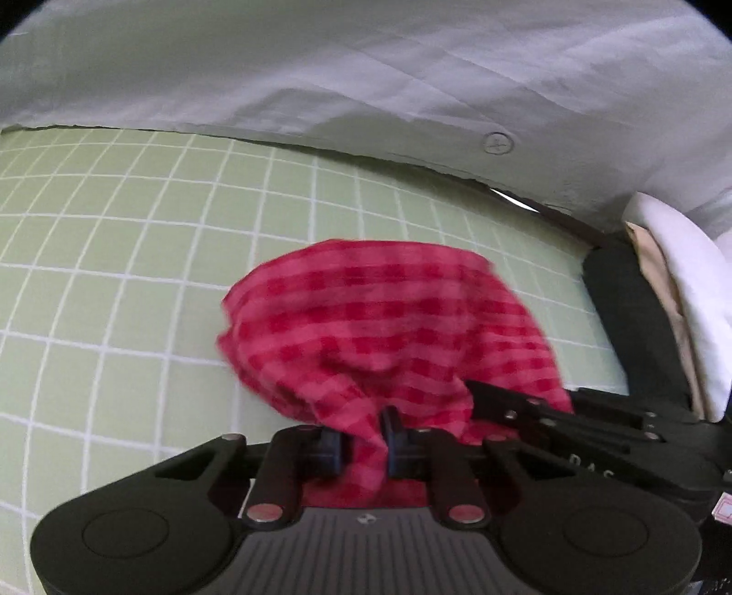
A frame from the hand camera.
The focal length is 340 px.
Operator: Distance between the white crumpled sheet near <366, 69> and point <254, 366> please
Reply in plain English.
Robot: Straight-line distance, the white crumpled sheet near <366, 69> to point <254, 366>: 24.4 cm.
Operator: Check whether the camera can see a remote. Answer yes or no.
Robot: no
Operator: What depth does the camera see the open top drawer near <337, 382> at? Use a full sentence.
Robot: I can't see the open top drawer here.
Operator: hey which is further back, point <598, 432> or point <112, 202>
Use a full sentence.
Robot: Between point <598, 432> and point <112, 202>, the object deeper in the scene is point <112, 202>.
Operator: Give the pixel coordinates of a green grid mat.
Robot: <114, 275>
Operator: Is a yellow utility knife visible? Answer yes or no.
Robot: no
